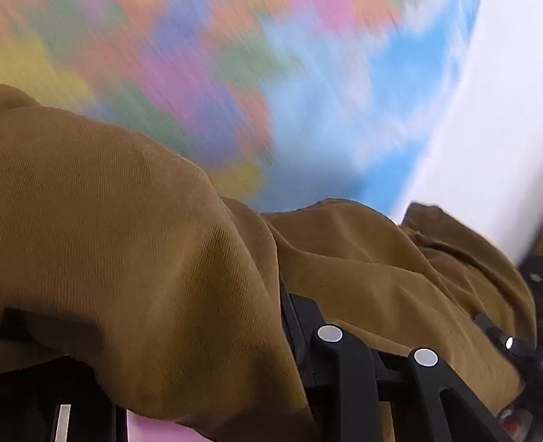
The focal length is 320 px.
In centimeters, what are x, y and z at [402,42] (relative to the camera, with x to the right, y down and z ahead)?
(16.4, -20.6, 32.4)

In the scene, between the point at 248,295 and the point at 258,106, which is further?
the point at 258,106

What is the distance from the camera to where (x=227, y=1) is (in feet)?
0.769

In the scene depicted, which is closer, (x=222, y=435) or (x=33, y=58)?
(x=222, y=435)

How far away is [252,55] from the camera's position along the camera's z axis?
270 millimetres

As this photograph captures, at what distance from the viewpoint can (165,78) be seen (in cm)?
25.1

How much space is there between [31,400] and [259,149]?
0.983 ft

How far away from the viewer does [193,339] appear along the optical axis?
0.228 feet

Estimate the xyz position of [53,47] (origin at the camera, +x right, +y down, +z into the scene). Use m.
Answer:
(-0.176, -0.142, 0.195)

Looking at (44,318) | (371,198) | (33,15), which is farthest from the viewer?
(371,198)

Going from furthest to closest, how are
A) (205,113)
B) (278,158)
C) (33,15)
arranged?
(278,158)
(205,113)
(33,15)

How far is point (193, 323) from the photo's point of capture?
70mm

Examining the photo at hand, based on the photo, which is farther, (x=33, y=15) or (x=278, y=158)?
(x=278, y=158)

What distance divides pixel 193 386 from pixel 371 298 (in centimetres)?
9.1

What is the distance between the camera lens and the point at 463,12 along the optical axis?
341mm

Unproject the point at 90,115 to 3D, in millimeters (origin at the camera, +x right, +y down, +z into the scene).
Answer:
(-156, -91, 240)

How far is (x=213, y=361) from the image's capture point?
7.0 centimetres

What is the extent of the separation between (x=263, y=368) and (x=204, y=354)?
0.014 m

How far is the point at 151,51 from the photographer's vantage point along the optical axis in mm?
234

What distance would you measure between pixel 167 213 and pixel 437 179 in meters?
0.516

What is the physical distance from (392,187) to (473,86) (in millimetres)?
227

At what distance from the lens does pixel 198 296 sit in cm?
7.1
